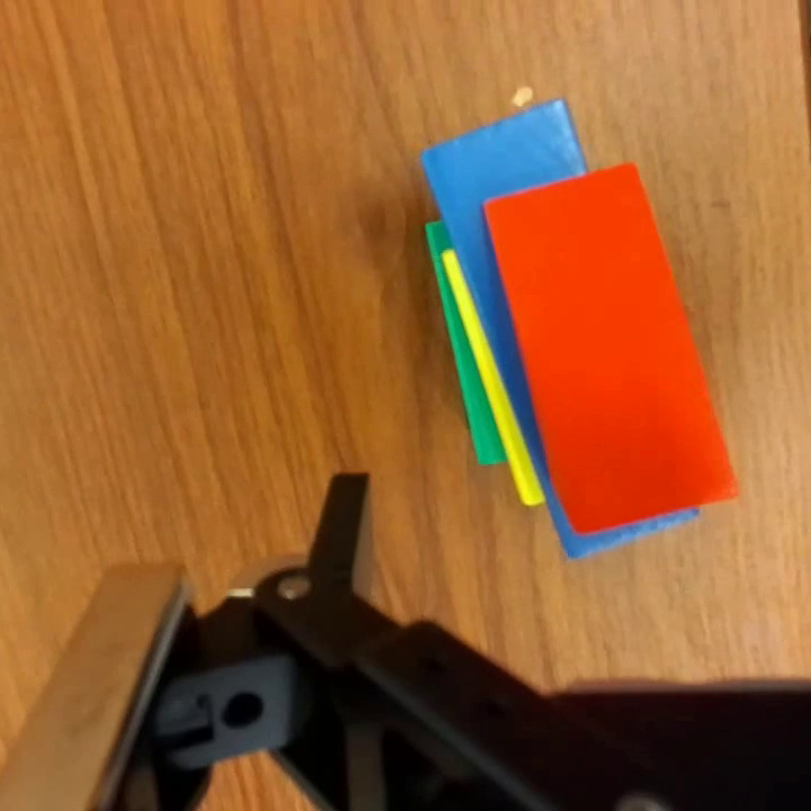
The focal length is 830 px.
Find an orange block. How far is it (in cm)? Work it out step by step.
Pixel: (632, 440)
Edge pixels: (561, 182), (652, 516)
Apparent span = √((652 − 561)² + (516 − 182)²) = 346 px
Real span ≈ 6.4 cm
Depth = focal length × real span / apparent span = 830 × 6.4 / 346 = 15.4 cm
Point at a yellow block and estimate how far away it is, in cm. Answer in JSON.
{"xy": [522, 469], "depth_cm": 19.0}
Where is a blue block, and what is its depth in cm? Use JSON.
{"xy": [517, 153], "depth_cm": 15.9}
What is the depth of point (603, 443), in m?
0.15
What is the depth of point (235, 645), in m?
0.11
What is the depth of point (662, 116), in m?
0.22
